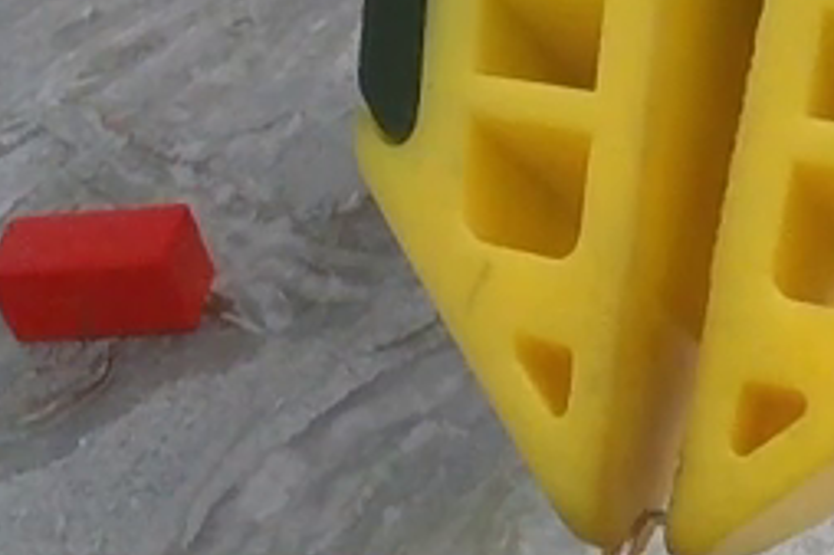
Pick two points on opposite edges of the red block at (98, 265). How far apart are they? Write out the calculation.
True span ≈ 4.0 cm
Endpoints: (94, 210), (104, 338)
Span in the image = sqrt((104 - 94)^2 + (338 - 210)^2) = 128 px
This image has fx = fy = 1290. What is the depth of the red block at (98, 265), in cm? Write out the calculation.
Distance from the camera = focal length * true span / span in the image = 1290 * 4.0 / 128 = 40.3 cm
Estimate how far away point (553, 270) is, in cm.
9.8
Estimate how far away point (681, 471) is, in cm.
9.7
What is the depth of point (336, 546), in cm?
33.3
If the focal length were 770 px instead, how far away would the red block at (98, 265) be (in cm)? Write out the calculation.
Distance from the camera = focal length * true span / span in the image = 770 * 4.0 / 128 = 24.1 cm
